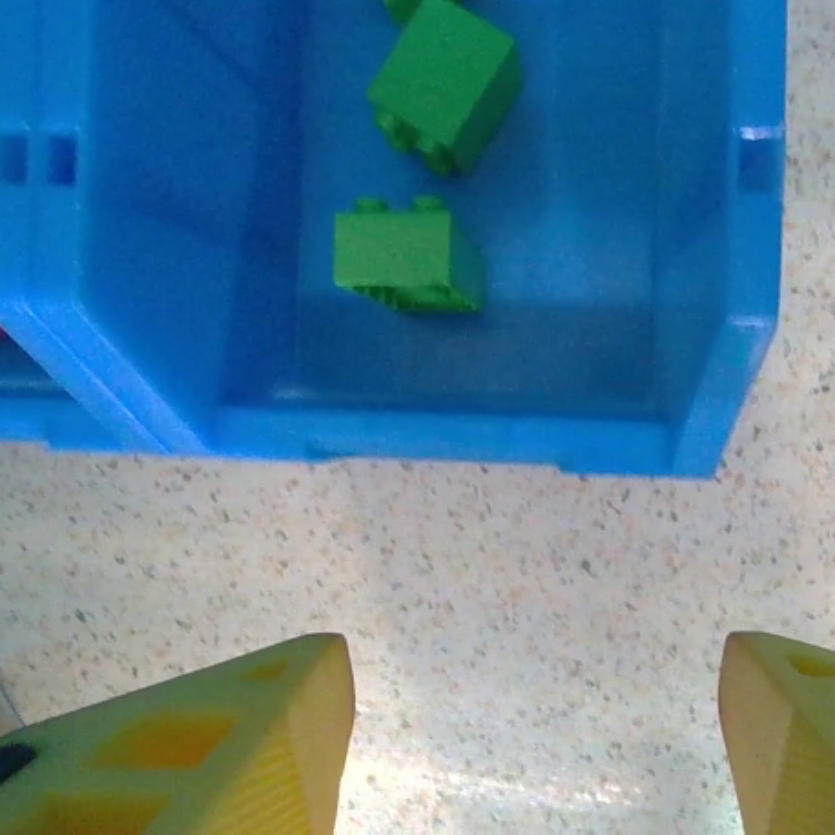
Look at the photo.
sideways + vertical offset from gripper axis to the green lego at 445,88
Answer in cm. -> Left: 2.6 cm; up: 6.3 cm.
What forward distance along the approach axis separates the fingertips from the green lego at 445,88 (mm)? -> About 169 mm.
